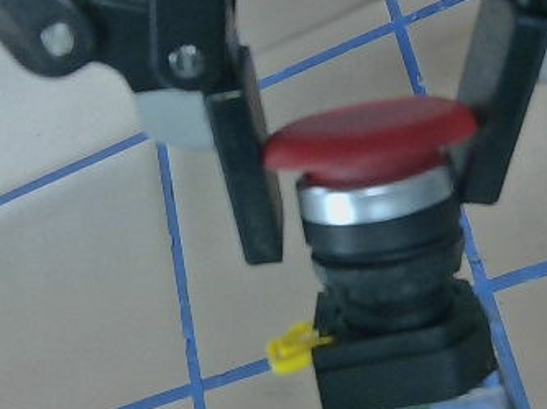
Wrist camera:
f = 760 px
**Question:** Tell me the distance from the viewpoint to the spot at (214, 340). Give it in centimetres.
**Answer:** 59.5 centimetres

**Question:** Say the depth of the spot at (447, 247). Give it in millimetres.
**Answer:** 223 millimetres

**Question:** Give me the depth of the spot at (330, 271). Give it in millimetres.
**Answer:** 231 millimetres

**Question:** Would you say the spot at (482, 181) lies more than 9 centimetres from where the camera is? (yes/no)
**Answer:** yes

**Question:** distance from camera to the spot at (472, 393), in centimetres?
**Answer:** 23.9 centimetres

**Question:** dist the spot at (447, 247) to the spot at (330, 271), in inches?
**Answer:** 1.4 inches

